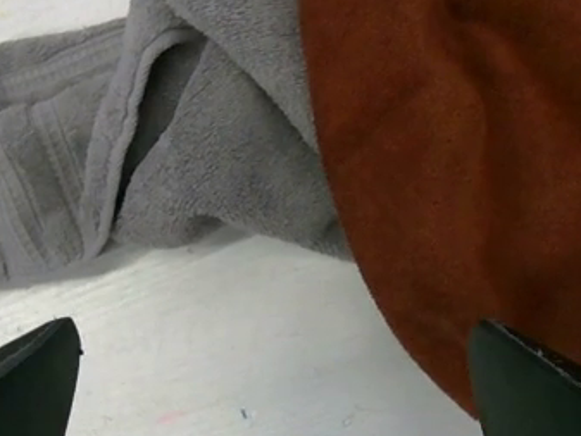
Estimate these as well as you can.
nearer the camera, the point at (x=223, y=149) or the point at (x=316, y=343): The point at (x=223, y=149)
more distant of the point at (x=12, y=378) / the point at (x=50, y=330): The point at (x=50, y=330)
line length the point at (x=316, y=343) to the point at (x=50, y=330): 155 millimetres
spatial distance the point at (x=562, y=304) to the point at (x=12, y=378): 142 millimetres
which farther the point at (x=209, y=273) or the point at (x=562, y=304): The point at (x=209, y=273)
